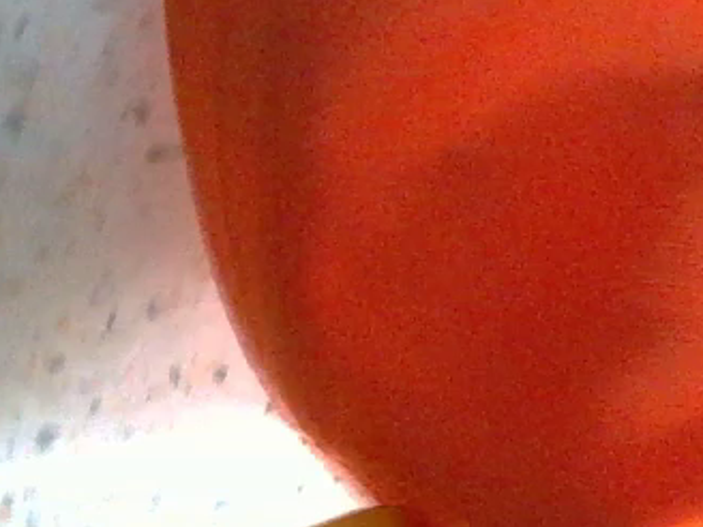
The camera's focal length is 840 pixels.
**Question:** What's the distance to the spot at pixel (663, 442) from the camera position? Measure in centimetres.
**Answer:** It's 15.0 centimetres away.

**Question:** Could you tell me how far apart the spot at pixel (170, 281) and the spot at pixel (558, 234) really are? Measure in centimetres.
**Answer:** About 6.5 centimetres, straight-line.

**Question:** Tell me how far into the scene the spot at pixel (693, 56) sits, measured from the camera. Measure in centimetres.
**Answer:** Around 15.0 centimetres.

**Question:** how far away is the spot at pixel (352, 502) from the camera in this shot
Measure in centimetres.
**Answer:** Roughly 14.4 centimetres.

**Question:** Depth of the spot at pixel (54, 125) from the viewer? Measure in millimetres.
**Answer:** About 101 millimetres from the camera.

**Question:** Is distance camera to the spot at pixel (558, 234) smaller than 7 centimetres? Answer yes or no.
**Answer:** No

